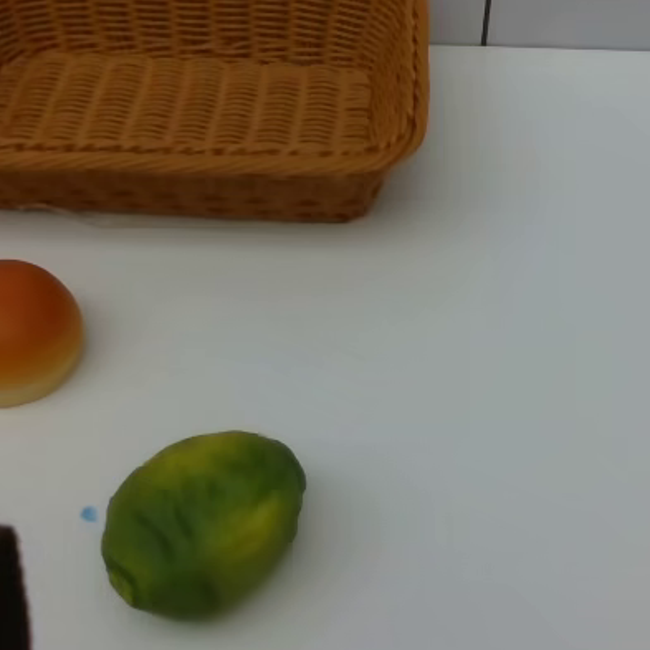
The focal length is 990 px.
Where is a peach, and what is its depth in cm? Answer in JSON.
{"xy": [4, 331], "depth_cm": 44.9}
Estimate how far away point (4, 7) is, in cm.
64.0
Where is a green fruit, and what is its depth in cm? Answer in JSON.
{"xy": [204, 521], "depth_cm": 36.2}
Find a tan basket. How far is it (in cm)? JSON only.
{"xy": [397, 73], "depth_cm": 58.3}
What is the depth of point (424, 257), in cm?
54.4
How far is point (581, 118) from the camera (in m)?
0.632
